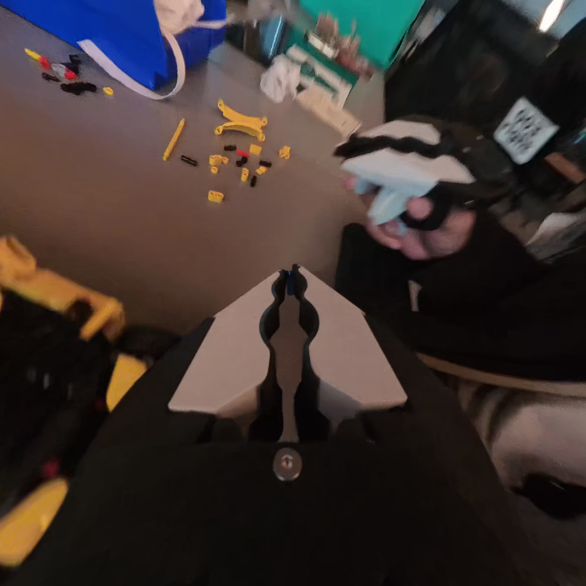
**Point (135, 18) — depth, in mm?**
approximately 256 millimeters

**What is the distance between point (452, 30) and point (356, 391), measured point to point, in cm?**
approximately 136.3 centimeters

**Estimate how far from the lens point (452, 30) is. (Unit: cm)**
approximately 87.0 centimeters

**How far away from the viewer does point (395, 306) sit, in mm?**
approximately 280 millimeters

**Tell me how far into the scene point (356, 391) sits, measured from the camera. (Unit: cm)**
approximately 6.8 centimeters

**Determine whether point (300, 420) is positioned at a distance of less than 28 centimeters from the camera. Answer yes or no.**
yes

